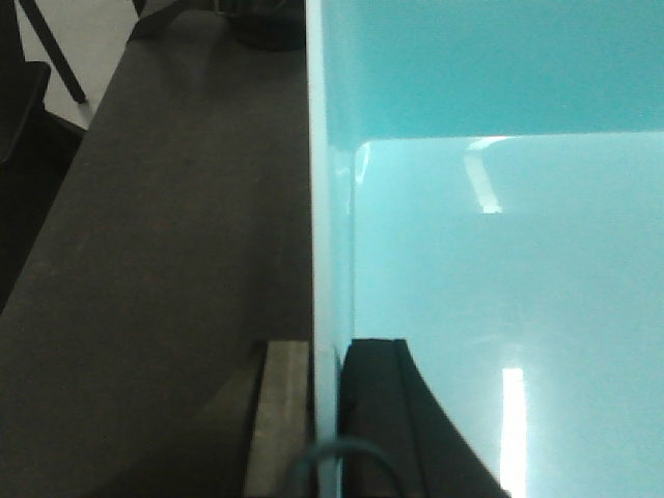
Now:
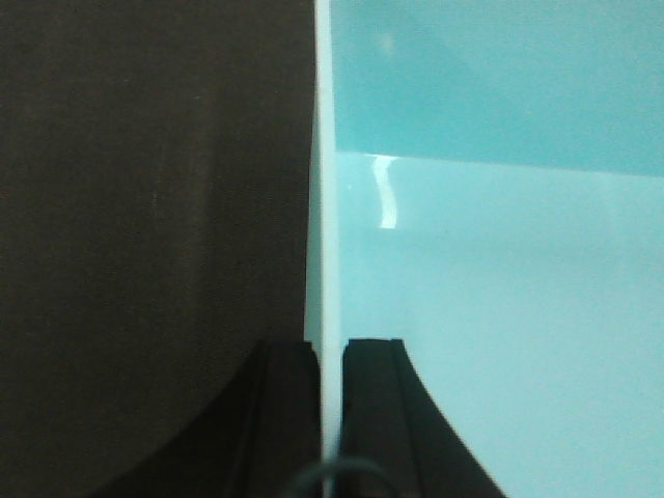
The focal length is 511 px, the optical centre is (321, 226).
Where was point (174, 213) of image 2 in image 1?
[249, 316]
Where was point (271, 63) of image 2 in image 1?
hidden
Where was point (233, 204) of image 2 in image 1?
[291, 308]
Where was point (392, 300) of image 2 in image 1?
hidden
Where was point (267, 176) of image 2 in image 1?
hidden
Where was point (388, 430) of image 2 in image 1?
on the gripper
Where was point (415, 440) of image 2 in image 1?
on the gripper
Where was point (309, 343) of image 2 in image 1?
on the gripper
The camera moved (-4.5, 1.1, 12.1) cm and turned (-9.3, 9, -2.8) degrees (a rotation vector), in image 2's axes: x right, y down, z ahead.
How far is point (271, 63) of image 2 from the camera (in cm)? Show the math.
Same point in image 1: hidden, so can't triangulate
Depth ≈ 42.2 cm
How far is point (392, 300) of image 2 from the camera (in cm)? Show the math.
Same point in image 1: hidden, so can't triangulate
Depth ≈ 22.6 cm
